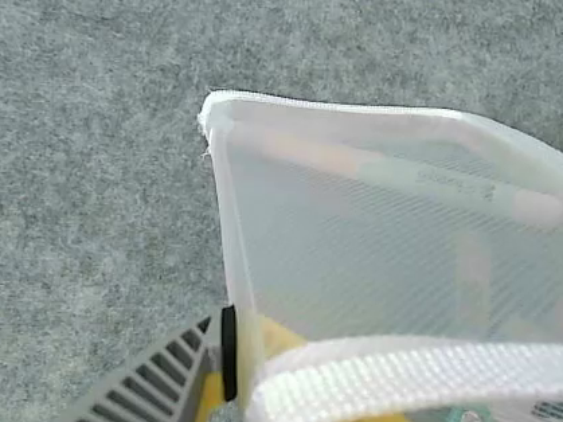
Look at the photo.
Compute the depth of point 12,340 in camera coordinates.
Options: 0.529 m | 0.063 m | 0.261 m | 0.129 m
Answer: 0.261 m
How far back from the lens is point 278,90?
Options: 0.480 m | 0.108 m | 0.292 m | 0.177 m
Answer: 0.292 m
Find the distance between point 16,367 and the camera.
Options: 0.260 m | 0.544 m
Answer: 0.260 m
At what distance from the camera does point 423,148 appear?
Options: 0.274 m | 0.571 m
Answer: 0.274 m
